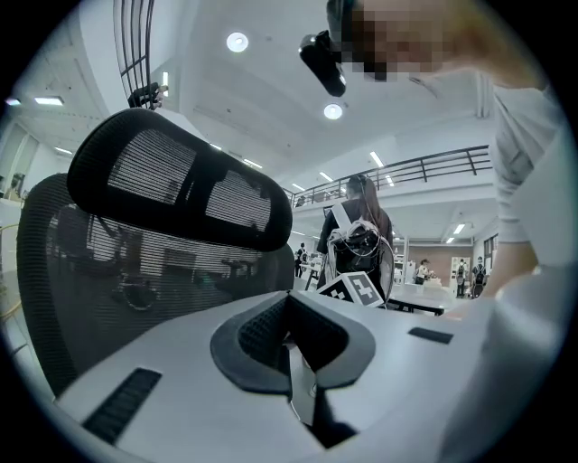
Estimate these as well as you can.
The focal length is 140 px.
Depth estimate for point (303,139), please.
A: 5.06 m
B: 3.56 m
A

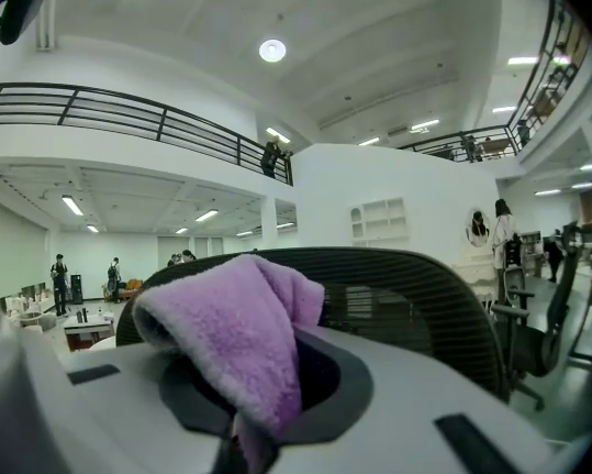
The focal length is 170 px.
Depth estimate for point (252,173), please.
A: 29.31 m
B: 6.16 m
C: 13.44 m
D: 2.83 m
D

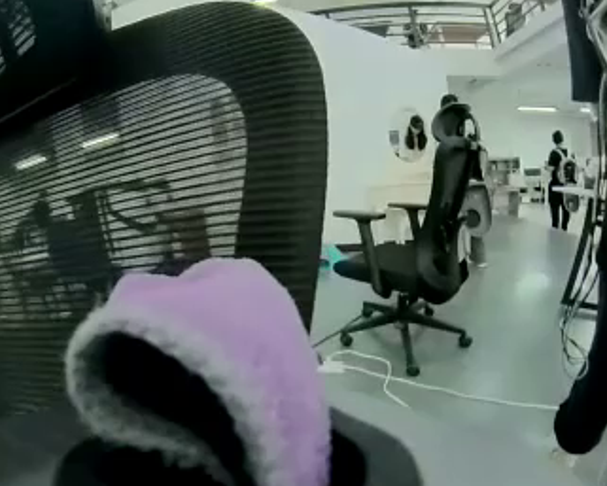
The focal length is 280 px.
Depth estimate for point (401,195), please.
A: 2.68 m
B: 1.47 m
A

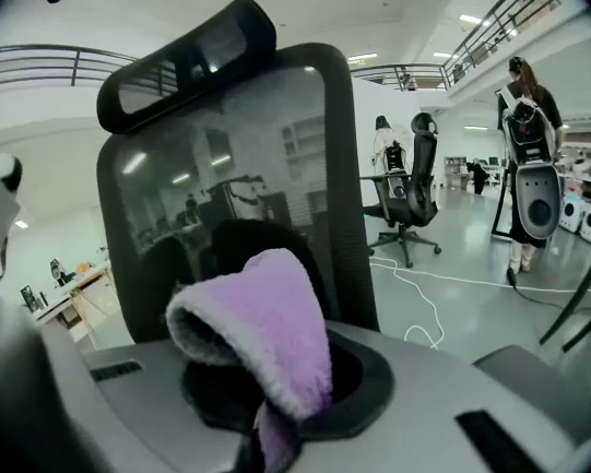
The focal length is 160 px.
Depth estimate for point (406,283), please.
A: 1.48 m
B: 3.70 m
C: 2.34 m
D: 0.94 m
D

